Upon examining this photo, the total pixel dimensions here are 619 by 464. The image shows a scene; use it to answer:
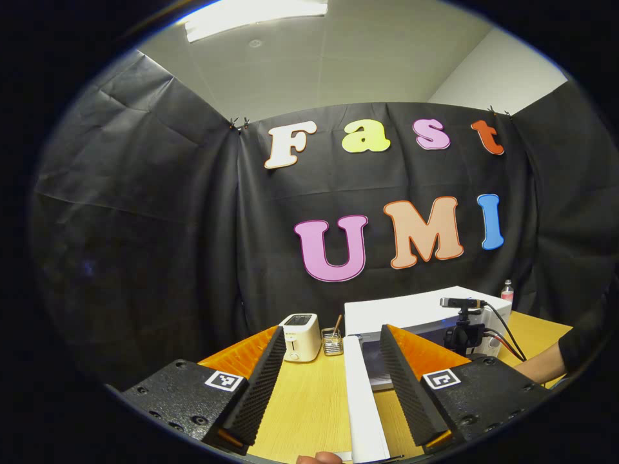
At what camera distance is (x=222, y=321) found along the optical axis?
72.6 centimetres

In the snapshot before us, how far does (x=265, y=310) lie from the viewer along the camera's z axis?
84.8cm

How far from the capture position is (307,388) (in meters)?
0.41

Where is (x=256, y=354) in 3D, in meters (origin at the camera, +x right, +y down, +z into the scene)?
(-0.036, 0.086, 0.104)

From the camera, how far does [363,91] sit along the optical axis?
1.23 meters

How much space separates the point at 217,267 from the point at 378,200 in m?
0.74

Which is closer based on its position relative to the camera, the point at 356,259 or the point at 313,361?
the point at 313,361

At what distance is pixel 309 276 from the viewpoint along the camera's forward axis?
0.83 m

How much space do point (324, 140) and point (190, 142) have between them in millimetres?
631

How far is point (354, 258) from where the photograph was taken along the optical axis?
795 mm

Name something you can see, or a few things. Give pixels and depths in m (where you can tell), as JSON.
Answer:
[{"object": "stand", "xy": [463, 322]}, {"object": "small wire basket", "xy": [333, 341]}, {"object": "bottle", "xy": [507, 291]}, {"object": "white toaster", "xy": [300, 336], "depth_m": 0.570}, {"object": "wooden table", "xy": [307, 406]}, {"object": "white microwave", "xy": [416, 312], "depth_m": 0.405}]

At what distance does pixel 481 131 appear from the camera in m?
0.70

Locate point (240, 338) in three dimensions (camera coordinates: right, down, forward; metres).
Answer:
(-0.329, 0.545, 0.789)

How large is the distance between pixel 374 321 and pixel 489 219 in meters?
0.77

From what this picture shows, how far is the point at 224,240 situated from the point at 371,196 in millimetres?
663

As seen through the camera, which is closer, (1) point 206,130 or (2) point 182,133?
(2) point 182,133

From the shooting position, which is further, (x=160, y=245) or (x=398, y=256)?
(x=398, y=256)

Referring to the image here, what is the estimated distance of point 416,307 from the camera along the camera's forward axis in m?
0.44
